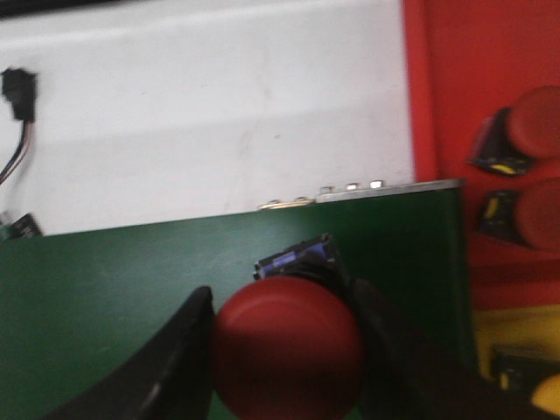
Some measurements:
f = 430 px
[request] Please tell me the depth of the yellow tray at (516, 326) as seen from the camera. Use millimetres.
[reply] around 276 millimetres
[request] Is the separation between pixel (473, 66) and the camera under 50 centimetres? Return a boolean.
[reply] true
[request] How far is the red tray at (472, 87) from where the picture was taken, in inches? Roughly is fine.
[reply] around 12 inches
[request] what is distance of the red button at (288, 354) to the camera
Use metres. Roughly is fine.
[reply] around 0.09 metres
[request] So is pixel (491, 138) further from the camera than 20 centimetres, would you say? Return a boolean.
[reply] true
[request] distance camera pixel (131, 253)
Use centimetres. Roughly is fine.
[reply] around 25 centimetres
